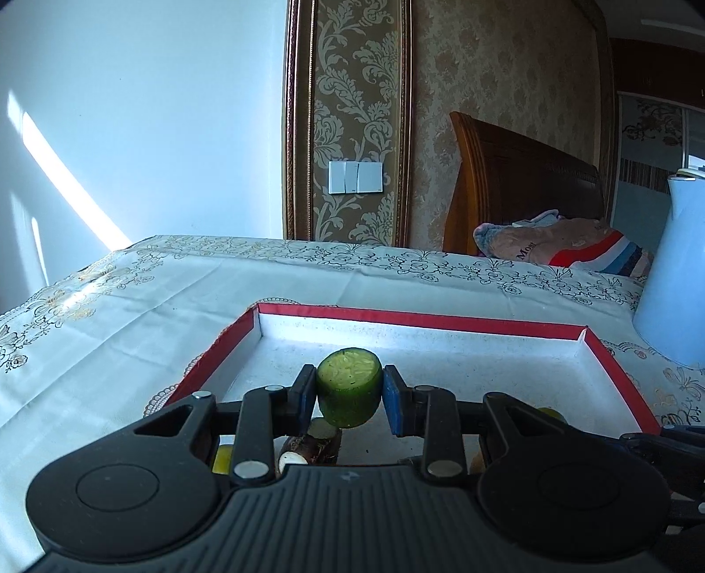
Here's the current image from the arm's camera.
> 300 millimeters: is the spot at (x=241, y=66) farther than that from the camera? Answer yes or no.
Yes.
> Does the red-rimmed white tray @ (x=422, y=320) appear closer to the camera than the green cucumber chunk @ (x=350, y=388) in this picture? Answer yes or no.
No.
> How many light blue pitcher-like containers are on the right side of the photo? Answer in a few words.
Just one.
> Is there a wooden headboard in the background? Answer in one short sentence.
Yes, there is a wooden headboard in the background.
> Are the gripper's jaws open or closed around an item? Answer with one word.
Closed
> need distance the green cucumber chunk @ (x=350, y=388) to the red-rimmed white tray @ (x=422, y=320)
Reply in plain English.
Somewhere around 157 millimeters.
